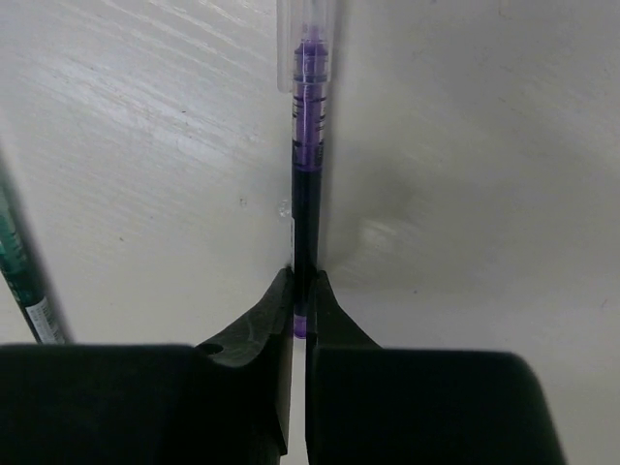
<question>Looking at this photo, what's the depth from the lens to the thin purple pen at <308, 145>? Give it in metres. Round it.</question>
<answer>0.11 m.</answer>
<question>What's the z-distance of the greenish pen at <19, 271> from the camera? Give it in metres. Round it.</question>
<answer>0.15 m.</answer>
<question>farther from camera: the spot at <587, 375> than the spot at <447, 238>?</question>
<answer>Yep.</answer>
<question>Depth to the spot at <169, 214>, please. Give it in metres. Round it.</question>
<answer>0.14 m.</answer>
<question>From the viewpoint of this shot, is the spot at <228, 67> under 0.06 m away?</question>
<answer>Nope.</answer>
